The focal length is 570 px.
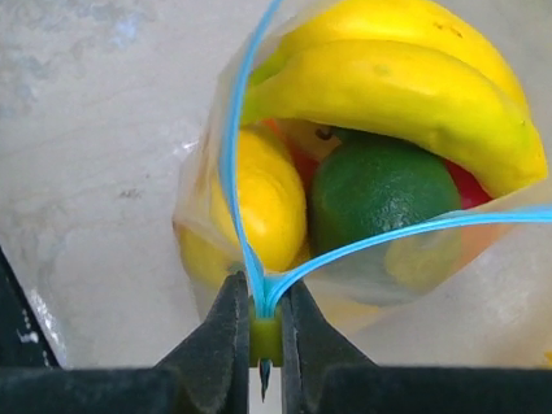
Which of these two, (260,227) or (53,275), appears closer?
(260,227)

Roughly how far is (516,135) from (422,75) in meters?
0.049

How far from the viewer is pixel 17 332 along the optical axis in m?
0.365

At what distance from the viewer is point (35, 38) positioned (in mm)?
409

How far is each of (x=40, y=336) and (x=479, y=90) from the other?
0.306 metres

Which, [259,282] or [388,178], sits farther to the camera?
[388,178]

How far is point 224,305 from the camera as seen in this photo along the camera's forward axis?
4.55 inches

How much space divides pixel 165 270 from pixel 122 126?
0.107m

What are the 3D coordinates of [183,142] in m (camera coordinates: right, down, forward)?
(-0.065, -0.046, 0.394)

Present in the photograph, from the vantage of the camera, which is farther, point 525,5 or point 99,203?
point 525,5

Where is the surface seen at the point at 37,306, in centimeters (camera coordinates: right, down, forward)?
(-15.7, 6.5, 37.1)

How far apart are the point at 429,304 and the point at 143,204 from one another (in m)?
0.201

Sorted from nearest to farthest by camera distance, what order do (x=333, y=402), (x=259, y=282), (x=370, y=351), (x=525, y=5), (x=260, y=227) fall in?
(x=333, y=402) → (x=259, y=282) → (x=260, y=227) → (x=370, y=351) → (x=525, y=5)

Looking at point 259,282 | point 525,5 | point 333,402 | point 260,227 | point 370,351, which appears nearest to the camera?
point 333,402

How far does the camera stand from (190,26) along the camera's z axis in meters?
0.410

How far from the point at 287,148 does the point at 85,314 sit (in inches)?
8.46

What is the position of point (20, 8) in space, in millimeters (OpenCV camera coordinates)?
(-192, -149, 413)

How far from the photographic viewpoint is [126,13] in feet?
1.353

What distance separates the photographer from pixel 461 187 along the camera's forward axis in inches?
9.15

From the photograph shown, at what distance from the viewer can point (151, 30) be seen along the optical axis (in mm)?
410

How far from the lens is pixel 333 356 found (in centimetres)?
8.8

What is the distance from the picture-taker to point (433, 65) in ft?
0.659

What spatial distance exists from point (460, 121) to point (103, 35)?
29.8cm
